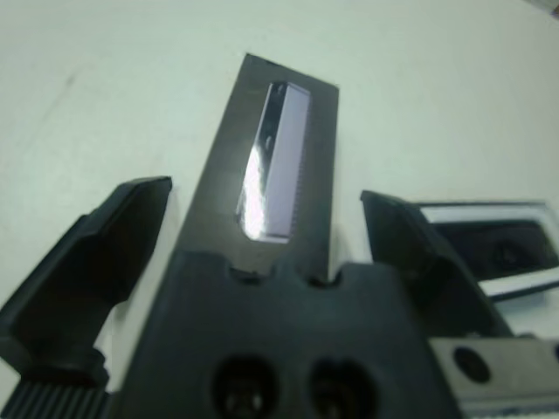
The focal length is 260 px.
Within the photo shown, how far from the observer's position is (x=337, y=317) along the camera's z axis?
48mm

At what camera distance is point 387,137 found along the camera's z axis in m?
0.173

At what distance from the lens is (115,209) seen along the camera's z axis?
0.077 meters

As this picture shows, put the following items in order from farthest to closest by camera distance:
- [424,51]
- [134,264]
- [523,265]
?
[424,51] > [523,265] > [134,264]

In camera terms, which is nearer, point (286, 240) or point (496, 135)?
point (286, 240)

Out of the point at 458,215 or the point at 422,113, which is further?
the point at 422,113

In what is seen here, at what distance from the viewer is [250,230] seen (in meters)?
0.087

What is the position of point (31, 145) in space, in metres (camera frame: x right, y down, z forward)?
(-0.097, -0.027, 0.106)

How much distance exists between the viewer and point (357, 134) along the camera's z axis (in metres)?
0.167

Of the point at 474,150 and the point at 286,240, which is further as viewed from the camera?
the point at 474,150

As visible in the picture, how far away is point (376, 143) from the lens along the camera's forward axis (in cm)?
16.8

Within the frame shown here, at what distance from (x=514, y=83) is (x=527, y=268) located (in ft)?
0.859

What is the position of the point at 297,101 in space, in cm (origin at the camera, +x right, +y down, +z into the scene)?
(1.5, -5.1, 11.9)

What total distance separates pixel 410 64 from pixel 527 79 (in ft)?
0.634

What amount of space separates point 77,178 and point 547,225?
9.68 inches

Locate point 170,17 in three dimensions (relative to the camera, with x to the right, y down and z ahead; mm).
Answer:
(-59, -123, 162)

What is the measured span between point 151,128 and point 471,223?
0.166 meters

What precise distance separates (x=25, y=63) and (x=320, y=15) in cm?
21.1

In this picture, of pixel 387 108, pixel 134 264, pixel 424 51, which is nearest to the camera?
pixel 134 264

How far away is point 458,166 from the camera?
7.11 inches

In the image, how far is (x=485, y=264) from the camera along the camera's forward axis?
0.121 metres

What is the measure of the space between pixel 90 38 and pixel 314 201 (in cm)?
15.0

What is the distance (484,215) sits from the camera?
134 mm
